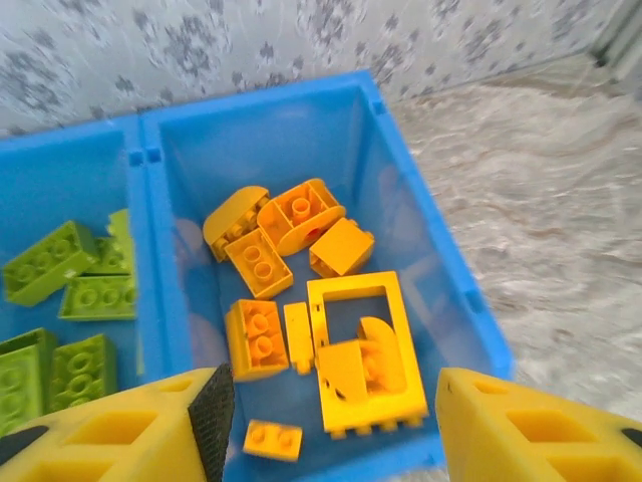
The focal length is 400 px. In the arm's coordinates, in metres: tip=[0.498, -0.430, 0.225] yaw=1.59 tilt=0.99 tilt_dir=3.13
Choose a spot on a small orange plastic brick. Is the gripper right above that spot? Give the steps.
Small orange plastic brick: at (273, 441)
Going straight down, the gripper lands at: (318, 444)
Gap right in the picture ≈ -0.027 m
Gap up in the picture ≈ 0.000 m
Picture right, in the arm's axes = (cos(yaw), sin(yaw)) = (cos(1.59), sin(1.59)) = (-0.019, 1.000)
Picture up, in the arm's axes = (-sin(yaw), cos(yaw)) = (-1.000, -0.019)
Move = gap right × picture right + gap up × picture up = -0.027 × (-0.019, 1.000) + 0.000 × (-1.000, -0.019) = (0.001, -0.027) m
New position = tip + move = (0.498, -0.430) + (0.001, -0.027) = (0.499, -0.457) m
Length of the move = √(0.001² + (-0.027)²) = 0.027 m
Lined up (within 0.02 m)? 0.027 ≥ 0.02, so no
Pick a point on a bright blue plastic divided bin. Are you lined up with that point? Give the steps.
Bright blue plastic divided bin: at (328, 130)
Going straight down, the gripper lands at: (318, 444)
Gap right in the picture ≈ 0.003 m
Gap up in the picture ≈ 0.200 m
Picture right, in the arm's axes = (cos(yaw), sin(yaw)) = (cos(1.59), sin(1.59)) = (-0.019, 1.000)
Picture up, in the arm's axes = (-sin(yaw), cos(yaw)) = (-1.000, -0.019)
Move = gap right × picture right + gap up × picture up = 0.003 × (-0.019, 1.000) + 0.200 × (-1.000, -0.019) = (-0.200, -0.001) m
New position = tip + move = (0.498, -0.430) + (-0.200, -0.001) = (0.298, -0.431) m
Length of the move = √((-0.200)² + (-0.001)²) = 0.200 m
Lined up (within 0.02 m)? 0.200 ≥ 0.02, so no
